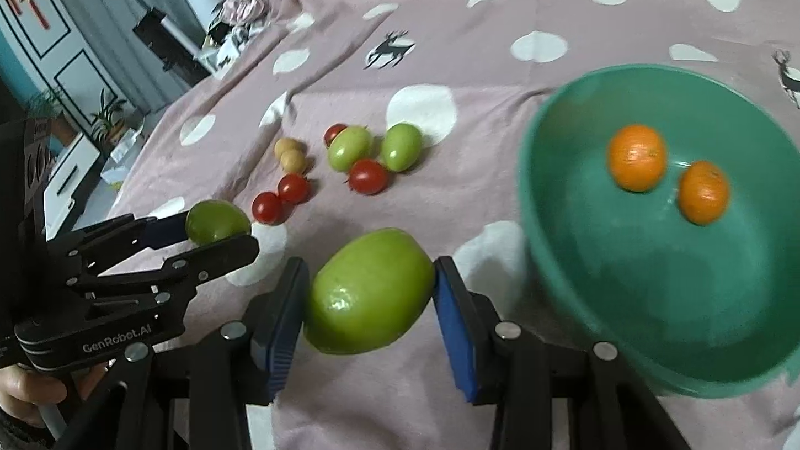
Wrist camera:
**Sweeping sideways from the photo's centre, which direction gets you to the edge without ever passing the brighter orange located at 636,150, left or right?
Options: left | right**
left

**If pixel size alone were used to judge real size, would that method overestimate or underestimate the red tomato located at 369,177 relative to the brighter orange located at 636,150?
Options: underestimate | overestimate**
underestimate

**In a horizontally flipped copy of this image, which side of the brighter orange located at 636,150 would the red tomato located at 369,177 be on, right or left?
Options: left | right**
right

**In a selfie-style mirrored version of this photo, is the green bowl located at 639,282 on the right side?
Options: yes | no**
no

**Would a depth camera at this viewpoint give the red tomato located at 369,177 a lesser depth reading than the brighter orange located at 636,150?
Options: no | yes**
no

